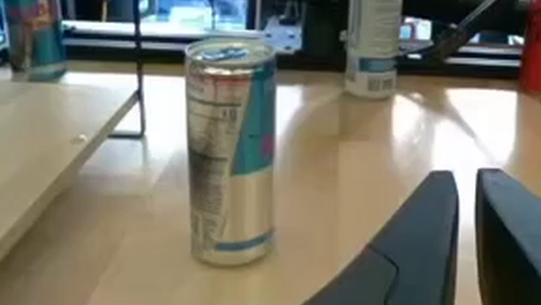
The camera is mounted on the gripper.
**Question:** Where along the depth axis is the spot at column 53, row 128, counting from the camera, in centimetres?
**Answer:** 48.5 cm

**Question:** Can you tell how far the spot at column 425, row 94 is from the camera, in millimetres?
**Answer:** 676 mm

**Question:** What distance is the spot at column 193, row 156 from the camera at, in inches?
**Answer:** 14.9 in

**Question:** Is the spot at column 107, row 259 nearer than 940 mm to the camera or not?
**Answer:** yes

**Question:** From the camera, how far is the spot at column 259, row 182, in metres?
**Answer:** 0.380 m

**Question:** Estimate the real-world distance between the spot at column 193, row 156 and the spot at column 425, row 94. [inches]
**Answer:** 14.8 in

